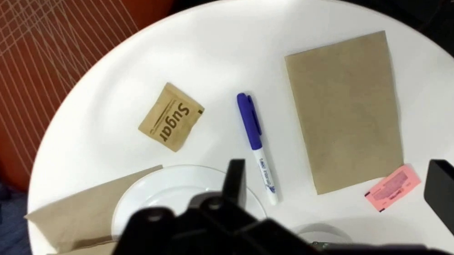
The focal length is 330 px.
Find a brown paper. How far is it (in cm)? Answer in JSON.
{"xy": [339, 73], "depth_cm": 35.3}
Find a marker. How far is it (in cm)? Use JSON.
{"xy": [244, 99], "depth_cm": 35.3}
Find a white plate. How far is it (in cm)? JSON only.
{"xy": [169, 186], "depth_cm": 38.7}
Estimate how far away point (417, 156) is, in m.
0.388
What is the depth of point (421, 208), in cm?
40.9
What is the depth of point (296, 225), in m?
0.411
